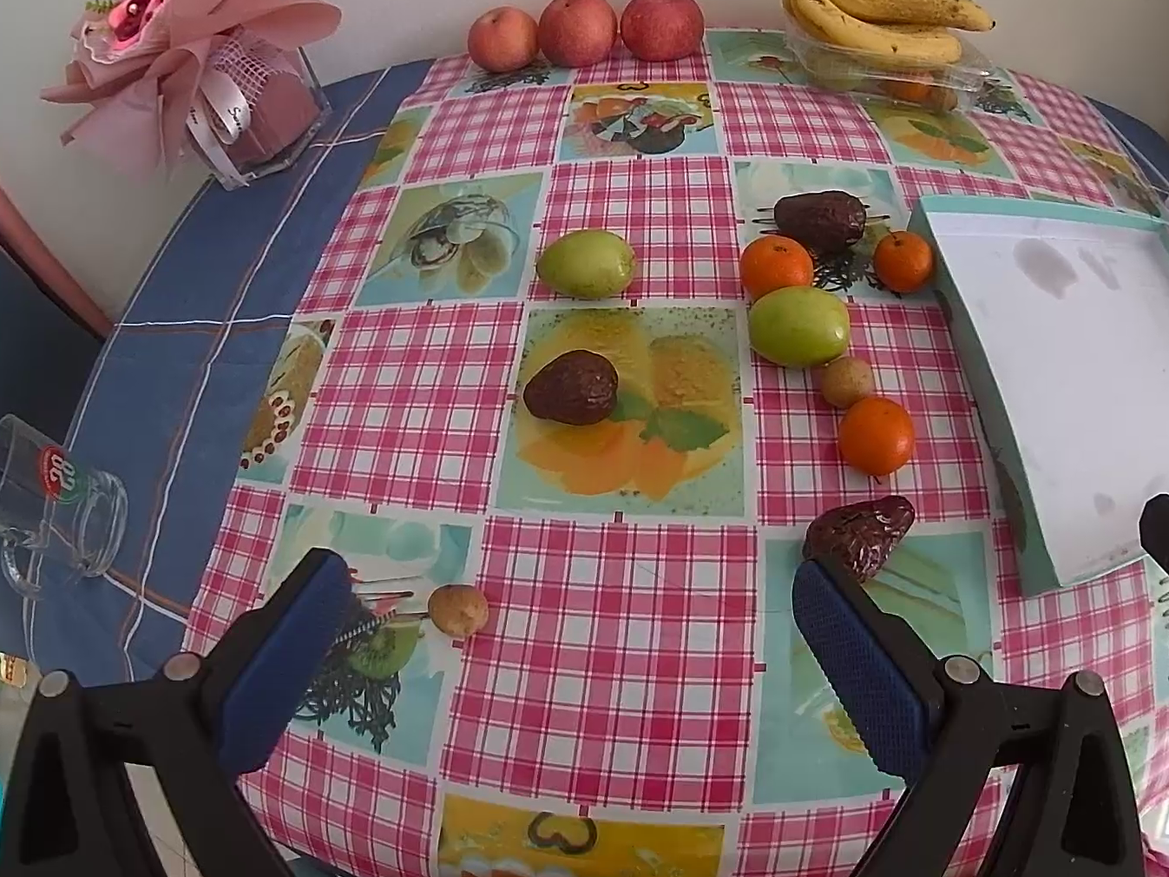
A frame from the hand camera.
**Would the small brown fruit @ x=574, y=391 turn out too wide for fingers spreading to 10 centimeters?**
no

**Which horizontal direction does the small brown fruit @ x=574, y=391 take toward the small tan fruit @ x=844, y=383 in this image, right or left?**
right

